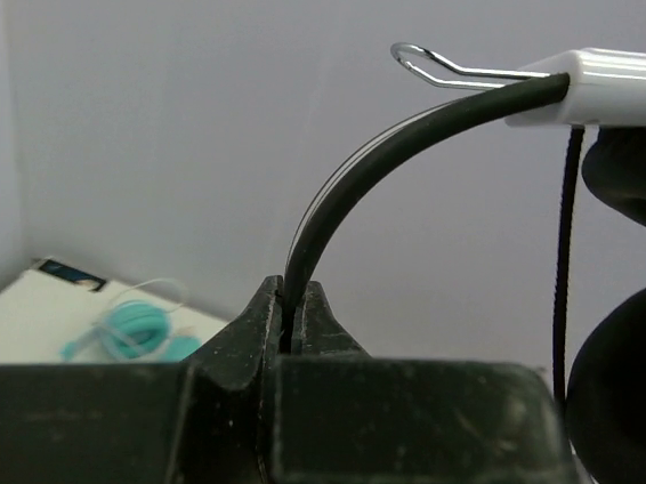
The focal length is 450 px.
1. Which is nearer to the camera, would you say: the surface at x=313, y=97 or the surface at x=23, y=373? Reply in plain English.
Comparing the surface at x=313, y=97 with the surface at x=23, y=373, the nearer to the camera is the surface at x=23, y=373.
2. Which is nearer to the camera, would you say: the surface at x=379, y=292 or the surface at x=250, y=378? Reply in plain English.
Comparing the surface at x=379, y=292 with the surface at x=250, y=378, the nearer to the camera is the surface at x=250, y=378.
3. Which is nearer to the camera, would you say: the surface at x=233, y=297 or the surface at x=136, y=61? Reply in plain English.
Comparing the surface at x=233, y=297 with the surface at x=136, y=61, the nearer to the camera is the surface at x=136, y=61.
